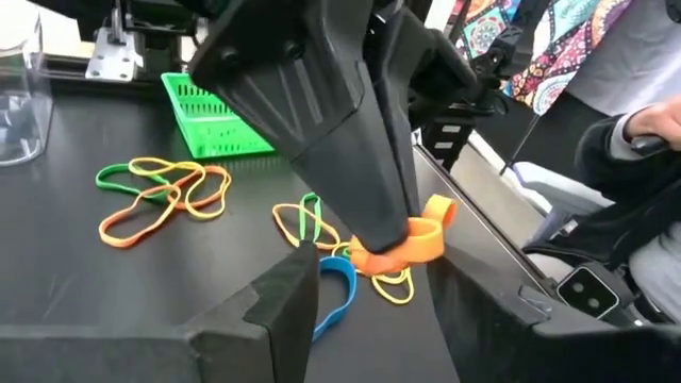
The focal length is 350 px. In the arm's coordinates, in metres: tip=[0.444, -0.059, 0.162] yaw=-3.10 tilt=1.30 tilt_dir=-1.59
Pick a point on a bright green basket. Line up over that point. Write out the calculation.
Bright green basket: at (218, 134)
Spot straight below the gripper: (375, 254)
Offset right in the picture ≈ -0.125 m
Offset up in the picture ≈ 0.265 m
Picture right, in the arm's axes = (cos(yaw), sin(yaw)) = (cos(-3.10), sin(-3.10)) = (-0.999, -0.042)
Picture up, in the arm's axes = (-sin(yaw), cos(yaw)) = (0.042, -0.999)
Move = offset right * picture right + offset up * picture up = -0.125 * (-0.999, -0.042) + 0.265 * (0.042, -0.999) = (0.136, -0.259) m
New position = tip + move = (0.444, -0.059) + (0.136, -0.259) = (0.580, -0.318) m
Length of the move = sqrt(0.136^2 + (-0.259)^2) = 0.293 m
Already lined up (within 0.02 m)? 0.293 >= 0.02, so no
